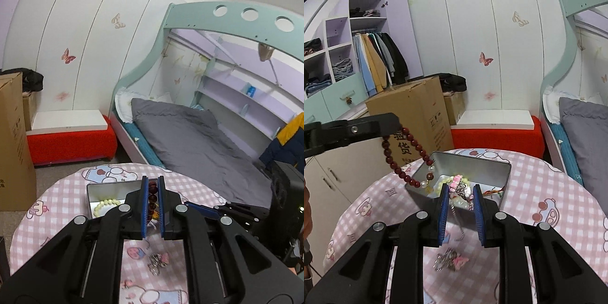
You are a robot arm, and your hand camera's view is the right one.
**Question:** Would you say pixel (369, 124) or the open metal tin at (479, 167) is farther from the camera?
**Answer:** The open metal tin at (479, 167), it's more distant.

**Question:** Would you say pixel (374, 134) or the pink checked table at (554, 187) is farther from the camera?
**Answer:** The pink checked table at (554, 187), it's more distant.

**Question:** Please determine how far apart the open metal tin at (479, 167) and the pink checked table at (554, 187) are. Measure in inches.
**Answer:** Just about 6.0in.

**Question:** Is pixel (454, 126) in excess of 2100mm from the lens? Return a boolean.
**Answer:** False

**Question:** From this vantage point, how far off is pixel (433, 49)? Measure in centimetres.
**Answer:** 108.4cm.

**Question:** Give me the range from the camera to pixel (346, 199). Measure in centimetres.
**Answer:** Around 71.8cm.

